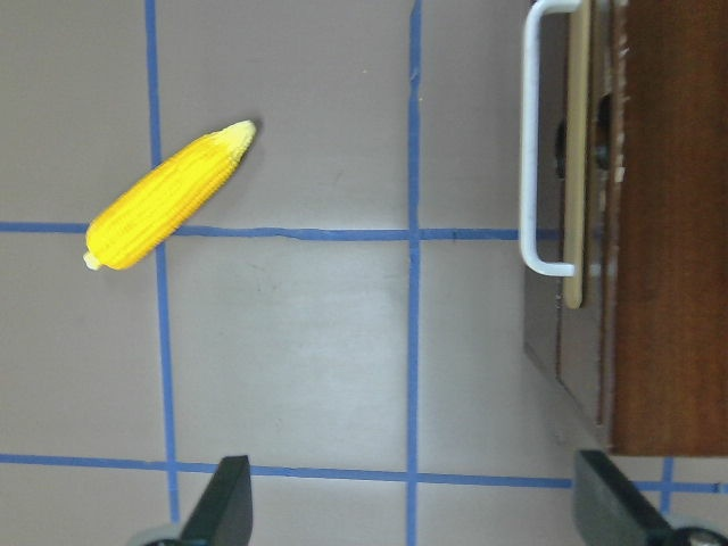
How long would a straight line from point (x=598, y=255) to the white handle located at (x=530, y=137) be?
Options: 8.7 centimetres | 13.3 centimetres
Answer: 8.7 centimetres
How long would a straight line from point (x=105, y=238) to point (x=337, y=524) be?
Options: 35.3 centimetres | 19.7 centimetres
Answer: 35.3 centimetres
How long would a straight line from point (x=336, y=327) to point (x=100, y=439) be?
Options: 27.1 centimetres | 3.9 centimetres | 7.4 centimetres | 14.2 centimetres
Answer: 27.1 centimetres
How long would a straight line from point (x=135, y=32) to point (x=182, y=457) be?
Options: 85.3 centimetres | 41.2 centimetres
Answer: 41.2 centimetres
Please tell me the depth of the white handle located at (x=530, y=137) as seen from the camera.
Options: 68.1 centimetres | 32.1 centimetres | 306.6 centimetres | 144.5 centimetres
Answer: 32.1 centimetres
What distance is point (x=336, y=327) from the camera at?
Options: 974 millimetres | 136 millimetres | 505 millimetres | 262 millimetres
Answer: 505 millimetres
